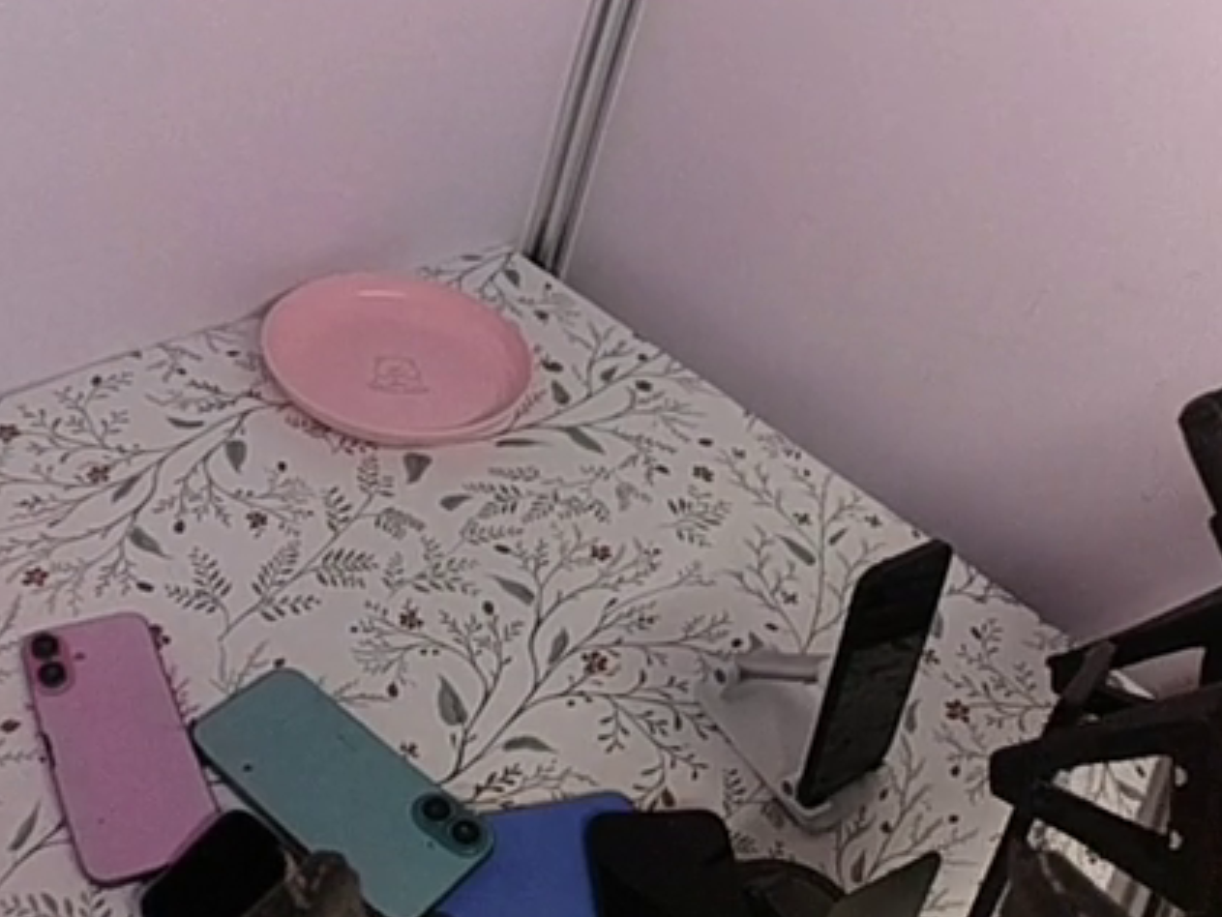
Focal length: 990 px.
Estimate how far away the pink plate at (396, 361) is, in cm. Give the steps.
Real size ~ 19.2 cm
Edges: (266, 323), (520, 395)
Apparent size = sqrt((520 - 266)**2 + (395 - 323)**2) = 264 px
Depth = focal length * real size / apparent size = 990 * 19.2 / 264 = 72.0 cm
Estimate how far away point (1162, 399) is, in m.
0.647
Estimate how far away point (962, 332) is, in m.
0.725
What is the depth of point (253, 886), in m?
0.358
